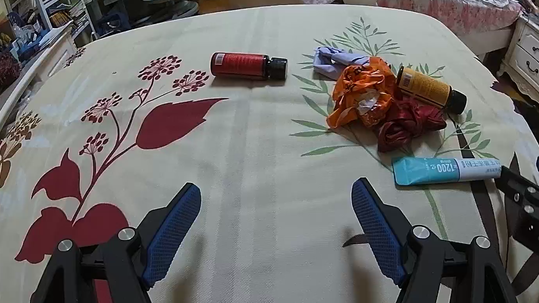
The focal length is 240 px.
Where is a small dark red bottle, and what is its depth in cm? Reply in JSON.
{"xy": [253, 67], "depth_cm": 21.0}
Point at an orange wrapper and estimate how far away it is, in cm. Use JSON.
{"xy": [364, 90], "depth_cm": 15.5}
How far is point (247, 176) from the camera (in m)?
0.152
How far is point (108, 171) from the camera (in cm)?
15.9
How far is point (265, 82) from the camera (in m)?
0.219
